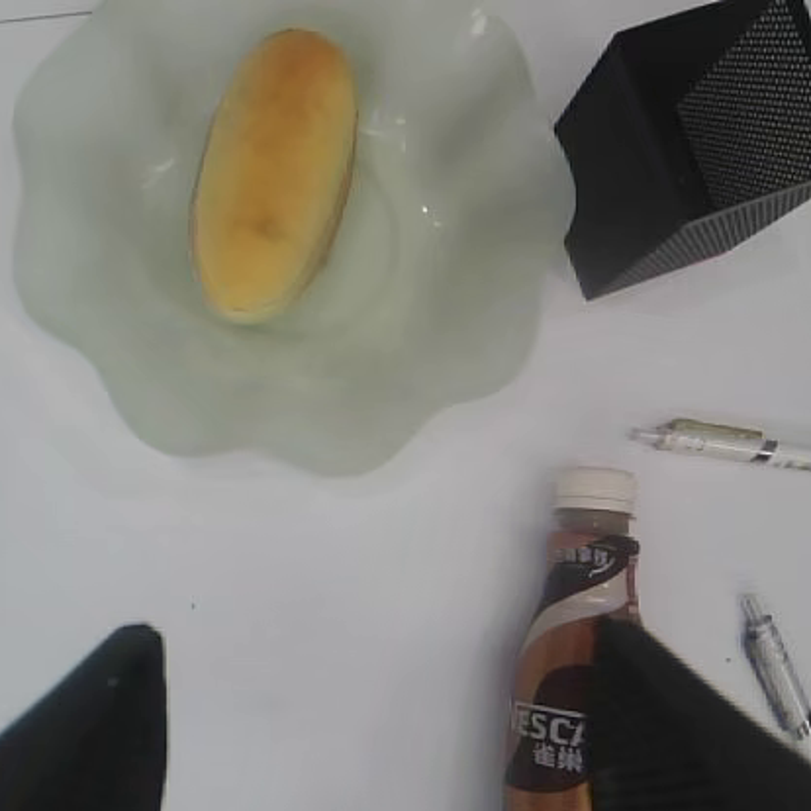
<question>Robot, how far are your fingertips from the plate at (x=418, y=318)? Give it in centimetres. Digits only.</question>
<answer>31</answer>
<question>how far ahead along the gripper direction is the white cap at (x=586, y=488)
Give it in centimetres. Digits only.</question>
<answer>25</answer>
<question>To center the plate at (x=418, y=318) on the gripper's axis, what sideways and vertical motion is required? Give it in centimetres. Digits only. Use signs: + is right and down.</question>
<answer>2, 3</answer>
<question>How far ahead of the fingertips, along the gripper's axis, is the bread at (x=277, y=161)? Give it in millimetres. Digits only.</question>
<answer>273</answer>
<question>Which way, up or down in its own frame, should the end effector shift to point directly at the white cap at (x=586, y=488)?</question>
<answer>down</answer>
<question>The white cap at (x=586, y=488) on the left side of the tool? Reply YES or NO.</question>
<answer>NO</answer>
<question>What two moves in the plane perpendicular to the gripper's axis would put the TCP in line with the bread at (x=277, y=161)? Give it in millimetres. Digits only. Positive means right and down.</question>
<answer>-35, -40</answer>
